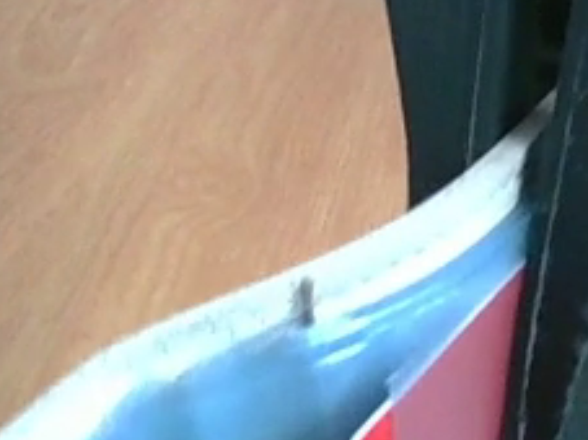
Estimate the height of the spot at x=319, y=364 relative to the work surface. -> 0.250 m
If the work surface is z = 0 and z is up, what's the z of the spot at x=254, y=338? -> 0.253 m
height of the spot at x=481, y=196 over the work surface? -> 0.258 m
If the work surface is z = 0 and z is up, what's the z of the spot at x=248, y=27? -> 0.000 m
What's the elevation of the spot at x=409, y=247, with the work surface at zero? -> 0.256 m
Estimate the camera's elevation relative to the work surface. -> 0.313 m
